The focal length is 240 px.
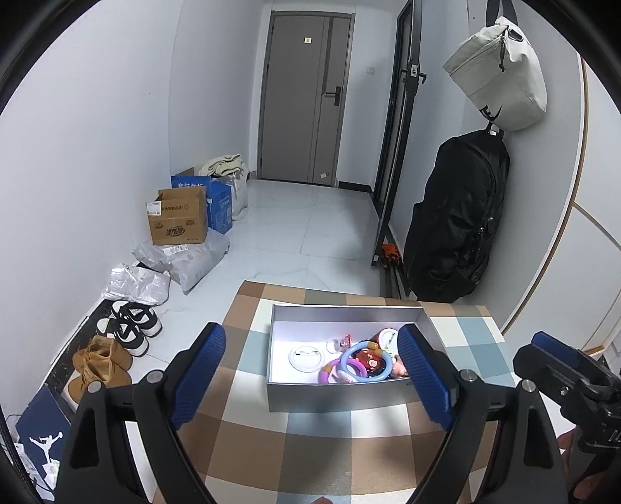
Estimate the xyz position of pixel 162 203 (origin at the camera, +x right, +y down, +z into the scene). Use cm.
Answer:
(-63.9, -26.3, 86.9)

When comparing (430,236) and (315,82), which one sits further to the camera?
(315,82)

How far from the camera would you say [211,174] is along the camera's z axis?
125.6cm

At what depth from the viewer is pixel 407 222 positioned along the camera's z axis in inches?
45.80

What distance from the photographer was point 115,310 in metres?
0.680

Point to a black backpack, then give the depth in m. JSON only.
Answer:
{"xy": [458, 217], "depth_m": 0.439}

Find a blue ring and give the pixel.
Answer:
(349, 354)

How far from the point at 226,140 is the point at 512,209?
6.410 feet

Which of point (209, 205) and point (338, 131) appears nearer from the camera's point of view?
point (209, 205)

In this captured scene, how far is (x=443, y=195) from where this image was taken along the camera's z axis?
49.7cm

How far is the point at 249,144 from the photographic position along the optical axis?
223.7cm

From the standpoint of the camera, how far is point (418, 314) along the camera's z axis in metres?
0.269

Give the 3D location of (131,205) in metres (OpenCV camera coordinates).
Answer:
(-0.784, -0.260, 0.813)

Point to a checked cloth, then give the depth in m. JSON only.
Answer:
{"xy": [318, 445], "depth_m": 0.176}

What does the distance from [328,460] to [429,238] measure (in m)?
0.530

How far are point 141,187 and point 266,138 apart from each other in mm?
1717

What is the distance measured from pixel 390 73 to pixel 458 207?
2.202 meters

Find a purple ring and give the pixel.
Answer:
(327,370)

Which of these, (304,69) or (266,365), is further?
(304,69)

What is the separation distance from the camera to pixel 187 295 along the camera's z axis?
90.5cm

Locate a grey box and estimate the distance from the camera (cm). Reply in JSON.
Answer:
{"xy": [341, 395], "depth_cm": 18.6}

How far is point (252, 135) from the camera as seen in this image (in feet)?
7.154
